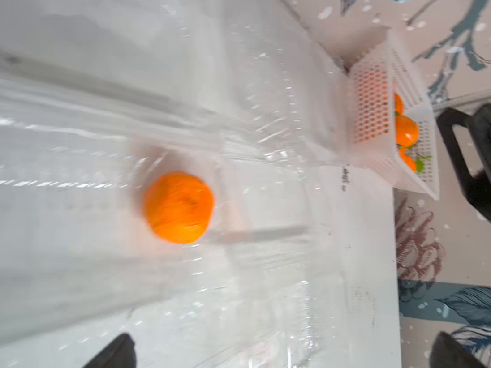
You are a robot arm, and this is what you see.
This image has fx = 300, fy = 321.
With 10 centimetres more along my pointing direction, would I still be short of the orange at (x=180, y=199)? (Y/N)

Y

Lateral offset, tool tip to the orange at (x=180, y=199)? A rough figure will do. Spell it out.

Left eight centimetres

